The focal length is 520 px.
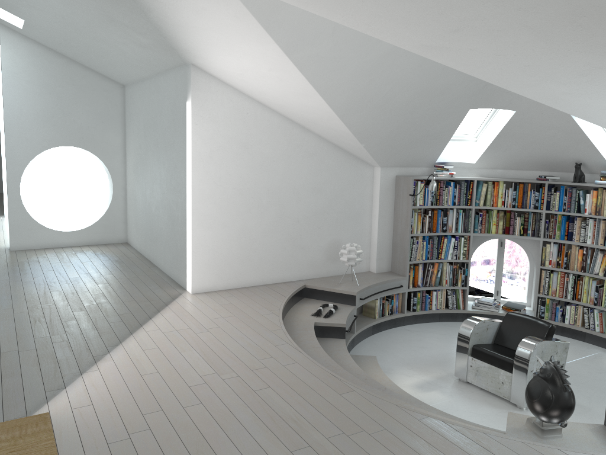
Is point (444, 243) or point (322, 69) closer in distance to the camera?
point (322, 69)

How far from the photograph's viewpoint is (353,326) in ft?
21.1

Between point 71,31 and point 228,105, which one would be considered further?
point 71,31

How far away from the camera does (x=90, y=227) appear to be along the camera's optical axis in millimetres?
8626

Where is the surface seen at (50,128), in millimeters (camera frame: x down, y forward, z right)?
(-1284, 8137, -3924)

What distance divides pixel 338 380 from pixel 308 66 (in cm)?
265

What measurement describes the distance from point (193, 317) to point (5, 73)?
202 inches

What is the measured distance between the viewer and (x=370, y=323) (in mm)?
6821

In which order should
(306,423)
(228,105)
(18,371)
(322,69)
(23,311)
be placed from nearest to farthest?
(306,423)
(18,371)
(322,69)
(23,311)
(228,105)

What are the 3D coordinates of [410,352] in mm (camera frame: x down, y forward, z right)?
(1698, 6348, 1300)

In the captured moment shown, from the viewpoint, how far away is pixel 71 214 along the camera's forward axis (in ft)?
39.3

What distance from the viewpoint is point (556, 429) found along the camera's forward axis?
3605 mm

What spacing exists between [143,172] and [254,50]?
3831 millimetres

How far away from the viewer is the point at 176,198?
21.1 ft

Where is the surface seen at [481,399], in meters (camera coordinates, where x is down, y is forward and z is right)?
(1.86, 5.22, 1.78)

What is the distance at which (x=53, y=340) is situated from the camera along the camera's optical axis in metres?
4.61

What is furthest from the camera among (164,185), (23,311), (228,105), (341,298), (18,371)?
(164,185)

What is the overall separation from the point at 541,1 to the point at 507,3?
16cm

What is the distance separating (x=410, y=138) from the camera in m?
6.54

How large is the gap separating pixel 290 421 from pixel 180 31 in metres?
3.53

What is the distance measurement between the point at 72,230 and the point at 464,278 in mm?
6162

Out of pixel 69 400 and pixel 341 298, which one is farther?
pixel 341 298

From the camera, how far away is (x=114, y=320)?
5175 millimetres
